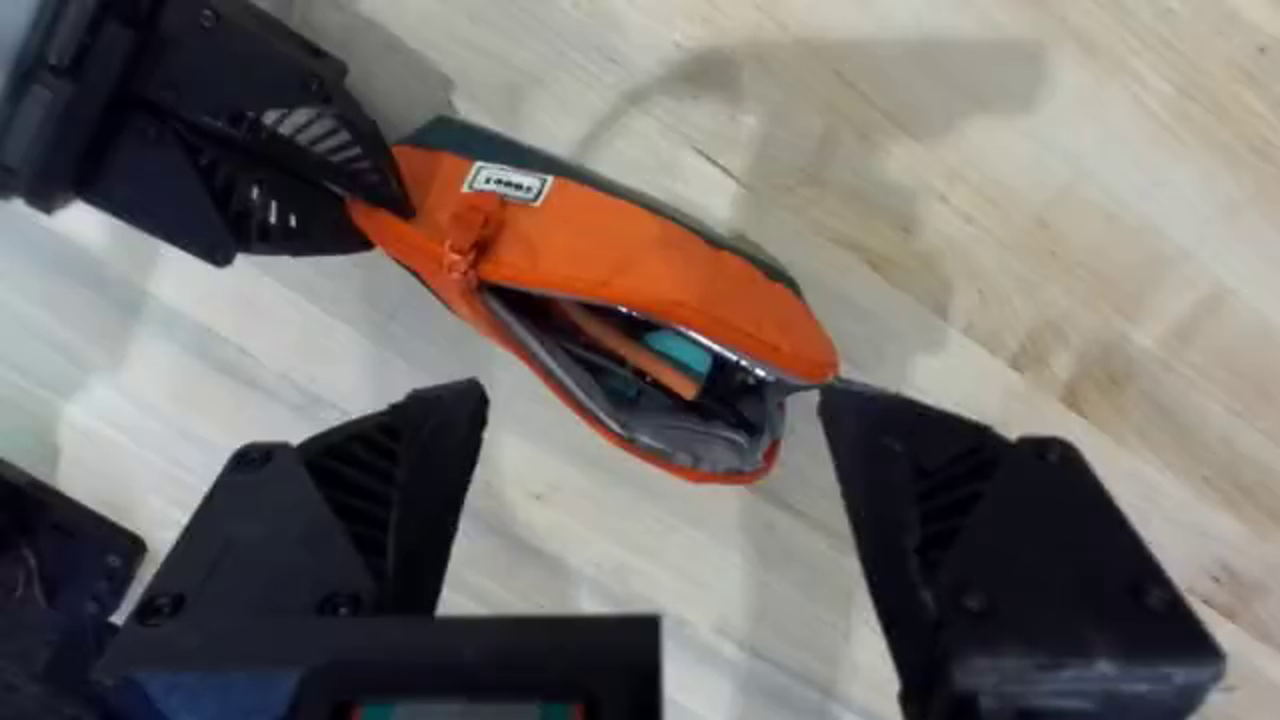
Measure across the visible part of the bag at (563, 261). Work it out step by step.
Physical size ≈ 21.9 cm
Edge pixels: (397, 147), (782, 412)
Size in the image = sqrt((782 - 397)^2 + (412 - 147)^2) = 467 px
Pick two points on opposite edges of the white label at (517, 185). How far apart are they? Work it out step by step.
Physical size ≈ 3.7 cm
Edge pixels: (468, 175), (546, 191)
Size in the image = sqrt((546 - 468)^2 + (191 - 175)^2) = 80 px
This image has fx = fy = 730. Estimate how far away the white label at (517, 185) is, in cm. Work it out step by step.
Depth = focal length * physical size / size in the image = 730 * 3.7 / 80 = 33.8 cm
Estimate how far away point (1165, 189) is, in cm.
34.8
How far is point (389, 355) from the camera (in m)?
0.400
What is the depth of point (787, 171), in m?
0.357
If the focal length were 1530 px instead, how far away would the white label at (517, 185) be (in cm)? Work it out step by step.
Depth = focal length * physical size / size in the image = 1530 * 3.7 / 80 = 70.8 cm
